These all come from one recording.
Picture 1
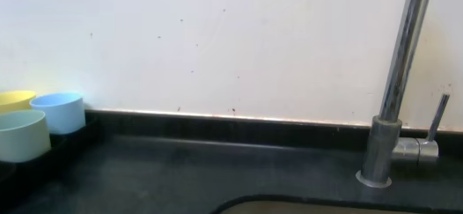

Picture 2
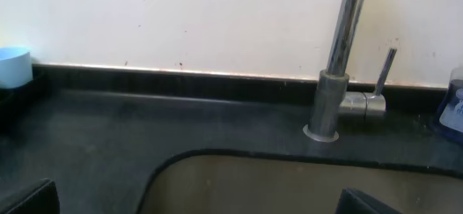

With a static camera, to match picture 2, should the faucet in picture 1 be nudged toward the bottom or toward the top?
Toward the top

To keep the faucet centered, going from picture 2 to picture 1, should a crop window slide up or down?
Down

